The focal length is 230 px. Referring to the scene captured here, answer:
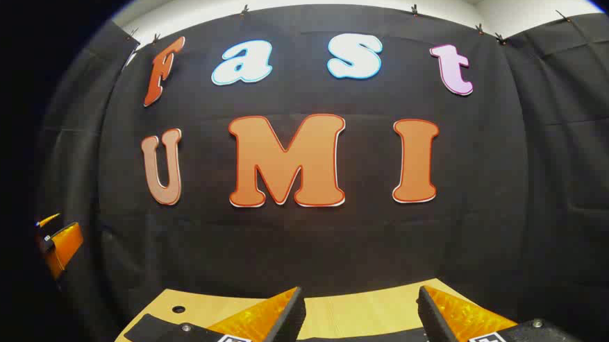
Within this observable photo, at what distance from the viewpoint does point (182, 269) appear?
65.1 centimetres

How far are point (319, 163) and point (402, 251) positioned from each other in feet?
1.427

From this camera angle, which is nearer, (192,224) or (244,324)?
(244,324)

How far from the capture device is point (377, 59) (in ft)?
2.051

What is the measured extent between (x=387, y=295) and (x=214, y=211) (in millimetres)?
645

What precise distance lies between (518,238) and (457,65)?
0.818 meters

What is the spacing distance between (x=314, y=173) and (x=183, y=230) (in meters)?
0.488

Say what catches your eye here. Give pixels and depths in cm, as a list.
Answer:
- light wooden table [356,315]: 51.3 cm

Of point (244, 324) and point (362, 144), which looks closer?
point (244, 324)

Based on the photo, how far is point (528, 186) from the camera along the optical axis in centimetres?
50.7

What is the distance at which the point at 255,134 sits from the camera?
0.612 metres

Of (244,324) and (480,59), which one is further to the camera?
(480,59)

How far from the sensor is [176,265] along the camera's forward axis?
2.127ft

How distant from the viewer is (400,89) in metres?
0.629

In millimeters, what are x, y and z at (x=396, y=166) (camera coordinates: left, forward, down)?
(-279, 636, -20)

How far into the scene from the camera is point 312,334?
1.427 feet

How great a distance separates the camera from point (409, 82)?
0.629 metres

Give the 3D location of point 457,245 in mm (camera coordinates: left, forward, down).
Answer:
(-576, 658, 320)
